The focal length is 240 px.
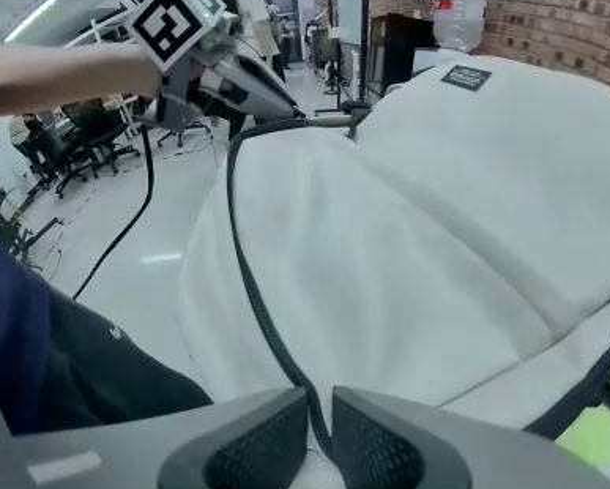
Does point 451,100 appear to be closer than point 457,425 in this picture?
No

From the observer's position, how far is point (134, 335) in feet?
3.541

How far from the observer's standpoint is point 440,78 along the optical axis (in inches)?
7.66

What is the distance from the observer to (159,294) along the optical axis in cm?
124.6

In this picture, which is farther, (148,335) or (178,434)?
(148,335)

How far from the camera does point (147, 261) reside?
1.432 m

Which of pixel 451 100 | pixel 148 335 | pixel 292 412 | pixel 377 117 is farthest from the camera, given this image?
pixel 148 335

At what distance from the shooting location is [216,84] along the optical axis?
0.692 ft

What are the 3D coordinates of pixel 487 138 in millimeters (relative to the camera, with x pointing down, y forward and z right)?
(-77, 134, 124)

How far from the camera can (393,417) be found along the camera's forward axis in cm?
6.5

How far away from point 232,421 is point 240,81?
0.271m

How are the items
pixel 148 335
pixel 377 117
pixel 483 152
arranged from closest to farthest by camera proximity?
pixel 483 152 < pixel 377 117 < pixel 148 335

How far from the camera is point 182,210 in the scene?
67.31 inches

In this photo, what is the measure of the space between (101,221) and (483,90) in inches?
105.42

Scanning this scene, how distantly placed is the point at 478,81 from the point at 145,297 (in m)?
1.595

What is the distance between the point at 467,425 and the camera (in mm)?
52

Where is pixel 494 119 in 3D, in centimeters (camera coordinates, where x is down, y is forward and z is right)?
(-9.7, 13.7, 13.6)

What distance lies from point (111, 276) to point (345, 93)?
10.747 ft

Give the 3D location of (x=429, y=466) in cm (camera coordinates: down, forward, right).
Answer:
(5.6, 4.0, 3.1)

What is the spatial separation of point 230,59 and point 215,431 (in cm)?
30.1

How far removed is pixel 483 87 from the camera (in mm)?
156

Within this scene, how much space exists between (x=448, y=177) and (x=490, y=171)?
27mm

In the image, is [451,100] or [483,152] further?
[451,100]
